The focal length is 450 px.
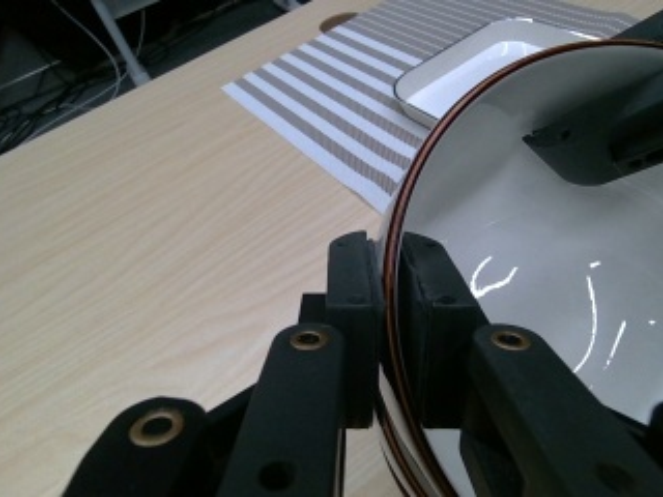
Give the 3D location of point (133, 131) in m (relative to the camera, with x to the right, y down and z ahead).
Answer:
(-0.190, -0.113, 0.437)

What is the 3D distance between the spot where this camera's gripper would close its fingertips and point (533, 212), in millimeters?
65

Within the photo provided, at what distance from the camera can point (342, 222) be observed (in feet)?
0.993

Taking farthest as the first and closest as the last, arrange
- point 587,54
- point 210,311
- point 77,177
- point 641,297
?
point 77,177
point 210,311
point 641,297
point 587,54

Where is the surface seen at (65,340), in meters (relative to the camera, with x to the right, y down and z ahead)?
(-0.169, 0.059, 0.290)

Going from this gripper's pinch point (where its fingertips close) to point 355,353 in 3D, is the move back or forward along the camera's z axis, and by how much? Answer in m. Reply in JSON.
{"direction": "back", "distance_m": 0.035}

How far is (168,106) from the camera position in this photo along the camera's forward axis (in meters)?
0.453

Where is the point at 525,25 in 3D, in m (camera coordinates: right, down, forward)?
(0.169, -0.194, 0.385)

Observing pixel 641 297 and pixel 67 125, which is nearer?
pixel 641 297

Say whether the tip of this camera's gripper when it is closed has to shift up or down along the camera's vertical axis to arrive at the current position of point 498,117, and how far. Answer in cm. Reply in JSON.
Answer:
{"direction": "up", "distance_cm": 3.9}

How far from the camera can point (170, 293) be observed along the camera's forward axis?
0.295 metres

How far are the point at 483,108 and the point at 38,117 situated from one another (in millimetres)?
2250

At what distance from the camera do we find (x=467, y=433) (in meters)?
0.075

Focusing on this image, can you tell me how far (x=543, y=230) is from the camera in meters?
0.151

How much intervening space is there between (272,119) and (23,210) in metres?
0.227

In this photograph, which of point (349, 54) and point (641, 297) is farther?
point (349, 54)

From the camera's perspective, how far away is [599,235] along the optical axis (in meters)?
0.153

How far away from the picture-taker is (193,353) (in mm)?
263

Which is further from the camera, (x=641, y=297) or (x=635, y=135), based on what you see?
(x=641, y=297)

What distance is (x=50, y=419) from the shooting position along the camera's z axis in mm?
255

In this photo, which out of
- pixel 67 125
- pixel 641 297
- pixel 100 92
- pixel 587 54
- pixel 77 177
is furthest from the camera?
pixel 100 92

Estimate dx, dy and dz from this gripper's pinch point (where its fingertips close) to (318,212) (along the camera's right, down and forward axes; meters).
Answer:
(-0.022, -0.033, 0.201)

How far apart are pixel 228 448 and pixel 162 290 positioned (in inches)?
9.91

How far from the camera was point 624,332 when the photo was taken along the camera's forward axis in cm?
14.6

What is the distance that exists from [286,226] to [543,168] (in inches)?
8.07

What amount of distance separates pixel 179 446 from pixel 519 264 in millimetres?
130
